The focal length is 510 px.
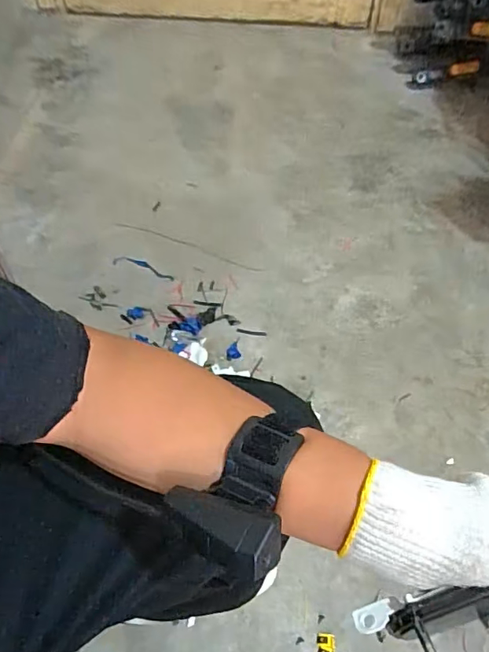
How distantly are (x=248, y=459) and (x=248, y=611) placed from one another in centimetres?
55.3

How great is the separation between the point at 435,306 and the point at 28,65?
3.975ft

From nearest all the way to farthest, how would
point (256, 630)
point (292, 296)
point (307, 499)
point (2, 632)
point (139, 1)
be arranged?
point (307, 499)
point (2, 632)
point (256, 630)
point (292, 296)
point (139, 1)

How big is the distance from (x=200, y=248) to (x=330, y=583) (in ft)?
2.385

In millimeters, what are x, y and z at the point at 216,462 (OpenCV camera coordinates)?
(-16, 84, 292)

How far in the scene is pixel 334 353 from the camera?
39.25 inches

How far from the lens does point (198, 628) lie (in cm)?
68.0

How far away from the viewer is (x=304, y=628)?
0.685 metres

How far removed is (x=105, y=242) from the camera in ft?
3.799

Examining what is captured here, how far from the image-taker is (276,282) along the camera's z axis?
1.103 metres

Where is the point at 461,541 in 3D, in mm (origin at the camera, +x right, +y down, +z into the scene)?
(110, 110, 235)

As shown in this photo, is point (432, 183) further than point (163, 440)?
Yes

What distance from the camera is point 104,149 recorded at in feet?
4.377

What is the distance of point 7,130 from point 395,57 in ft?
3.239

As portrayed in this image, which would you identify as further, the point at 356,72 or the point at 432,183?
the point at 356,72

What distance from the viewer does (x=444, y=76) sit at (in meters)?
1.456

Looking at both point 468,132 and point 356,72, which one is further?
point 356,72

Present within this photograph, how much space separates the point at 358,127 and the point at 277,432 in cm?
122.4

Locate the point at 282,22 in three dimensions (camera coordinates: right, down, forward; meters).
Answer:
(0.105, -0.740, 1.591)

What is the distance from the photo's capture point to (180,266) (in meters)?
1.121

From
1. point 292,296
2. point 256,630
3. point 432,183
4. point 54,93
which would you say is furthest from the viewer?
point 54,93

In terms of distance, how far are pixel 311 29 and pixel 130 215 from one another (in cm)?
76.8

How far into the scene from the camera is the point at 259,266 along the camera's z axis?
3.698 ft
